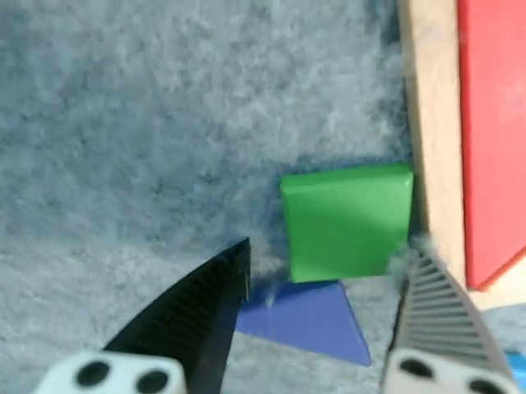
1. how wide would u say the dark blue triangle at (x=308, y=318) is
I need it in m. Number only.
0.039
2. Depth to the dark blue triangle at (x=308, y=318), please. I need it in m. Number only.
0.126
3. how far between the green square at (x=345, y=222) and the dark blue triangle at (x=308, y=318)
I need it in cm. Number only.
4.1
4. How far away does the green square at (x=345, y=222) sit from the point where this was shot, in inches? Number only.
4.1
